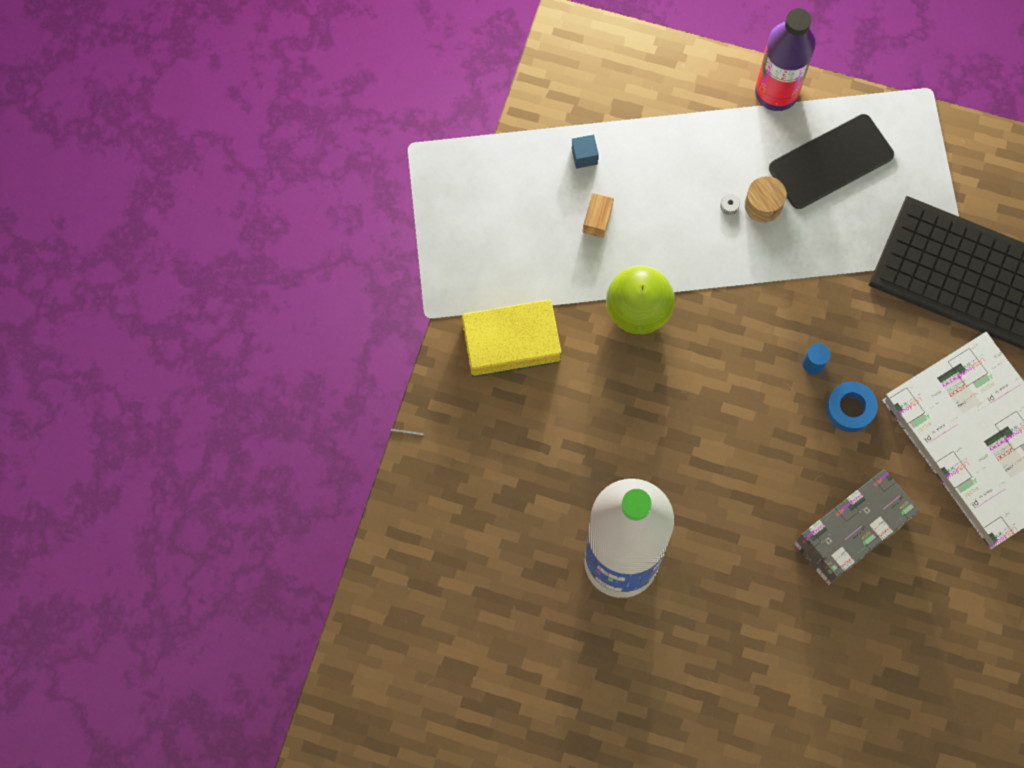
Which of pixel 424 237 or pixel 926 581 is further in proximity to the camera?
pixel 424 237

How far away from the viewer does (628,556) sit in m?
1.680

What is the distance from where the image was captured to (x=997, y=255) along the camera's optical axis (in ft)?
6.583

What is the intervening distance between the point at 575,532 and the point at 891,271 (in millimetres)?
514

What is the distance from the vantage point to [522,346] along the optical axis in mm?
1963

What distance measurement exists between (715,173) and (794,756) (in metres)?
0.734

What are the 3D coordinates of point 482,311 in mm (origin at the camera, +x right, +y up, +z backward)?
(-36, 89, -1977)

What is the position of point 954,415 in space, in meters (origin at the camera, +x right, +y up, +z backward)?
(0.534, -0.038, -1.939)

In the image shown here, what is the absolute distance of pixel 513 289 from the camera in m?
2.021

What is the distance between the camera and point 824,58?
3011mm

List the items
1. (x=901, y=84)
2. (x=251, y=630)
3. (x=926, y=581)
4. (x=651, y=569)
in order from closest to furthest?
(x=651, y=569), (x=926, y=581), (x=251, y=630), (x=901, y=84)

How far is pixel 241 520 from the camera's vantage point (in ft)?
9.078

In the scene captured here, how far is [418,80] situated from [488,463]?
1.254 m

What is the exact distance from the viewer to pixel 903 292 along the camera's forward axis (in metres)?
1.997

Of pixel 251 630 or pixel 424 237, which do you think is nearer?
pixel 424 237

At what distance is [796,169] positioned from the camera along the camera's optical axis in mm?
2054

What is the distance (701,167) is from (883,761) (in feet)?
2.517
